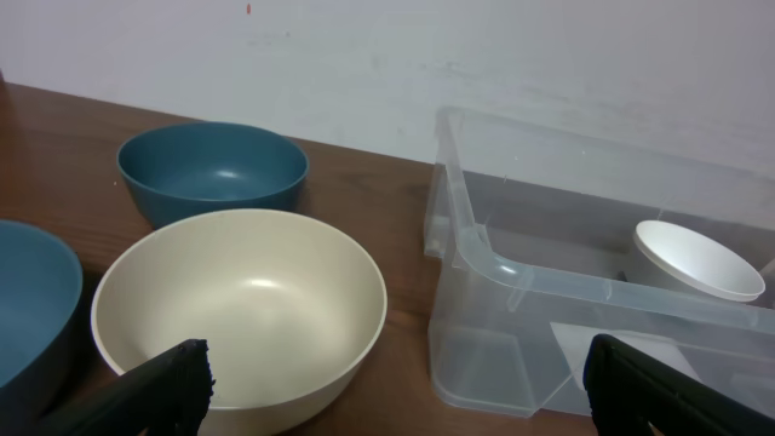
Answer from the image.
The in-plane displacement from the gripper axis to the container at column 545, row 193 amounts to 18.0 cm right and 10.0 cm down.
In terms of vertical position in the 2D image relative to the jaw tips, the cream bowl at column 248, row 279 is further up.
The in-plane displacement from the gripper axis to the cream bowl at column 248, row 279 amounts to 11.4 cm left and 11.1 cm down.
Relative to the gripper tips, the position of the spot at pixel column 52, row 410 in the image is lower.
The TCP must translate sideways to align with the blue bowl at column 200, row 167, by 20.9 cm left.
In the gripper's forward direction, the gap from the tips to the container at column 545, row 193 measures 35.0 cm.
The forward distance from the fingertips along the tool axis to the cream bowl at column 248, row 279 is 19.2 cm.
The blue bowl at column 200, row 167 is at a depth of 43.2 cm.
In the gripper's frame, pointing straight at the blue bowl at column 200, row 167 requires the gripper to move down.
